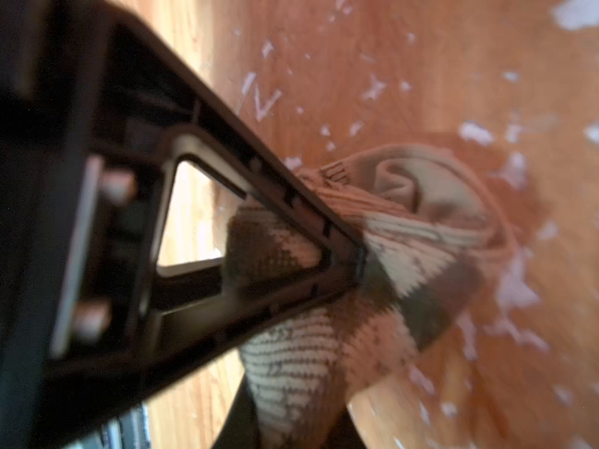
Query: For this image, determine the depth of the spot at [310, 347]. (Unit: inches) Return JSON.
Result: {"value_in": 2.8}
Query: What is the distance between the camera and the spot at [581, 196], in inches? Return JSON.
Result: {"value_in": 2.9}
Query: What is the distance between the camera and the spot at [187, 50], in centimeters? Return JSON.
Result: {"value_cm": 13.0}
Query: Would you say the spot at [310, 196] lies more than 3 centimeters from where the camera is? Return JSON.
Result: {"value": true}
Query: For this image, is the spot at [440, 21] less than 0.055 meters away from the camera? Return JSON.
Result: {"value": false}
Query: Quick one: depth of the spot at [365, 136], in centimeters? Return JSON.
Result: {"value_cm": 9.6}
